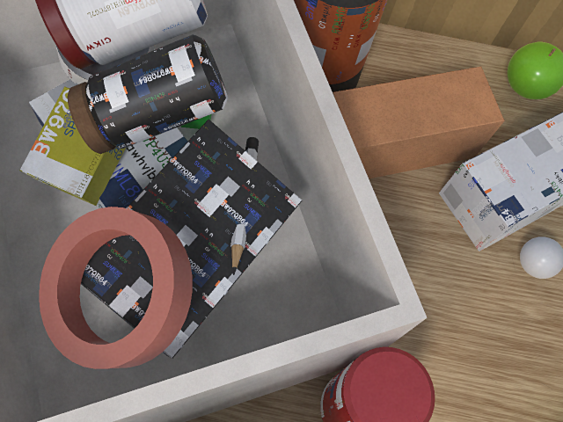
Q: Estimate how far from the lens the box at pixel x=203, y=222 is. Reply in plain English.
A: Somewhere near 496 millimeters.
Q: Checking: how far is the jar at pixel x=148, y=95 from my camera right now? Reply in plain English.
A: Its depth is about 476 millimeters.
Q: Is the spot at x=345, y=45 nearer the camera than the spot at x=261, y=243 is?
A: nope
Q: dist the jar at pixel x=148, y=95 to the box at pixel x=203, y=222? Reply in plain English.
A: My estimate is 104 millimeters.
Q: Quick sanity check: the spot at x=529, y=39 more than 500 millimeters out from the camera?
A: yep
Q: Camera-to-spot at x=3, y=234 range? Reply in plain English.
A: I'd estimate 586 millimeters.
